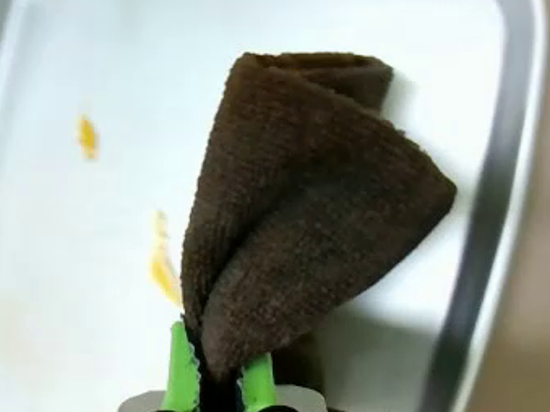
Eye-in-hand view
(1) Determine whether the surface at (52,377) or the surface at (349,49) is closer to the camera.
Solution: The surface at (349,49)
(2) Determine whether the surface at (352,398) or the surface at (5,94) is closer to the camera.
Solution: The surface at (352,398)
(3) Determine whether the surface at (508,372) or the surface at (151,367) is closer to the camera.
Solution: The surface at (508,372)
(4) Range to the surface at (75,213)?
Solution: Approximately 28.8 cm
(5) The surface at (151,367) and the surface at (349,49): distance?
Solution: Approximately 17.0 cm
